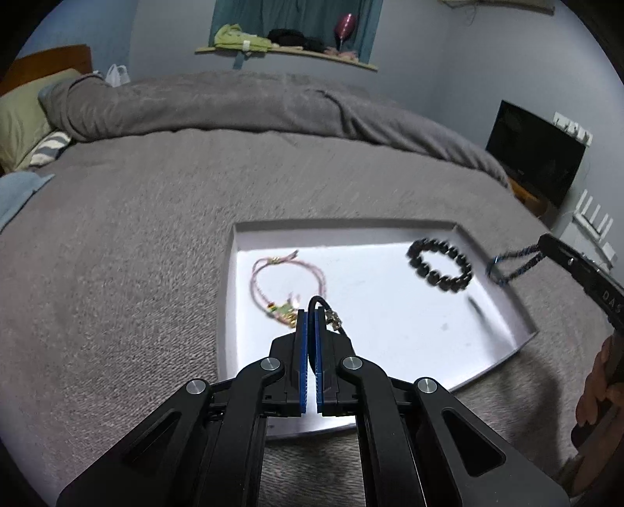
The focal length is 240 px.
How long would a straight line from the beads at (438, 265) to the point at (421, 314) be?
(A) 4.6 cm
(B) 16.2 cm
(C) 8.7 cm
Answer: (C) 8.7 cm
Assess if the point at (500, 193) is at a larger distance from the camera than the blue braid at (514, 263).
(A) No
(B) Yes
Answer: (B) Yes
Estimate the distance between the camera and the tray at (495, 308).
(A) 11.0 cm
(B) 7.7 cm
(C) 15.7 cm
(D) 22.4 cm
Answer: (D) 22.4 cm
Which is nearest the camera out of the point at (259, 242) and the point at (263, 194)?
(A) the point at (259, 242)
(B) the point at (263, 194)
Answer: (A) the point at (259, 242)
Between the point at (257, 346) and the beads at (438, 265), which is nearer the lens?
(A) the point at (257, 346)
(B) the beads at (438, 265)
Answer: (A) the point at (257, 346)
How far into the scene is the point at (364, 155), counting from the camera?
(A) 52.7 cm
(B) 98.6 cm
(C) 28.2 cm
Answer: (A) 52.7 cm
